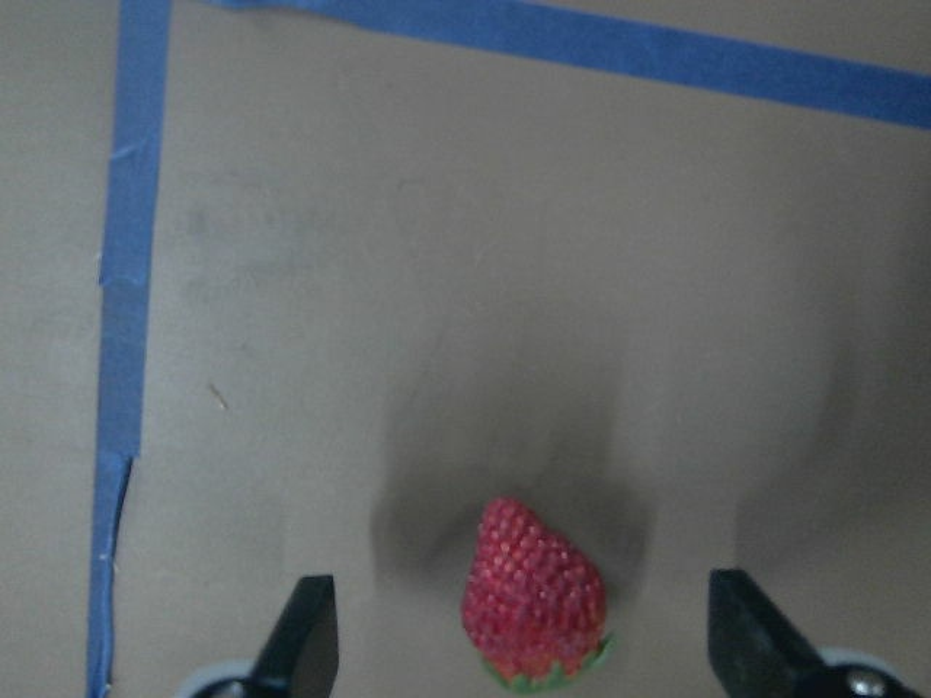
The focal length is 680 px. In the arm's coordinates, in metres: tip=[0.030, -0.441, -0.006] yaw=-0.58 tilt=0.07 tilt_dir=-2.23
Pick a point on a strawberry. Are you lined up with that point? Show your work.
Strawberry: pixel (534, 592)
Going straight down, the gripper lands at: (519, 594)
Offset right in the image ≈ 0.002 m
Offset up in the image ≈ 0.012 m
Image right, in the arm's axes = (cos(yaw), sin(yaw)) = (cos(-0.58), sin(-0.58)) = (0.836, -0.548)
Image up, in the arm's axes = (-sin(yaw), cos(yaw)) = (0.548, 0.836)
Move = offset right × image right + offset up × image up = 0.002 × (0.836, -0.548) + 0.012 × (0.548, 0.836) = (0.008, 0.009) m
Goal = tip + move = (0.030, -0.441) + (0.008, 0.009) = (0.038, -0.432) m
Distance to move = √(0.008² + 0.009²) = 0.012 m
Lined up (within 0.02 m)? 0.012 < 0.02, so yes
